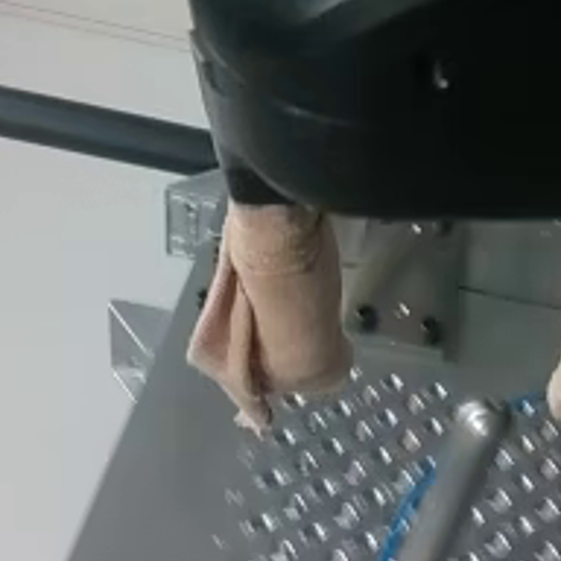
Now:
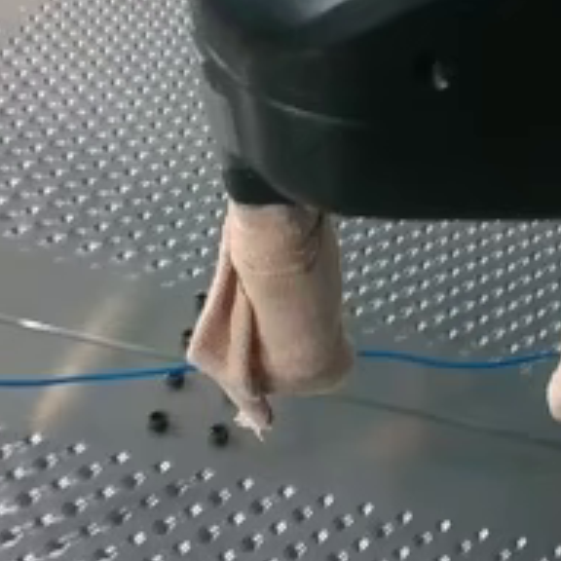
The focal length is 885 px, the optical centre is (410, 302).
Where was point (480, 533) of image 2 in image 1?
out of view
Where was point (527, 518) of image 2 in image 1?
out of view
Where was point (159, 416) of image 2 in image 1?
out of view
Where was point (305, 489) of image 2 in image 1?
out of view
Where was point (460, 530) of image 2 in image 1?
out of view
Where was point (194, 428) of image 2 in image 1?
out of view
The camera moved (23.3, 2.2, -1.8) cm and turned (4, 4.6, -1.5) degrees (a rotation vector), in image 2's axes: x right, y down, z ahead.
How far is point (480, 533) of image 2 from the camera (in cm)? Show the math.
Same point in image 1: out of view, so can't triangulate
Estimated depth ≈ 44.6 cm
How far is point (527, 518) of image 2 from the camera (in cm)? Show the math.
Same point in image 1: out of view, so can't triangulate
Estimated depth ≈ 45.8 cm
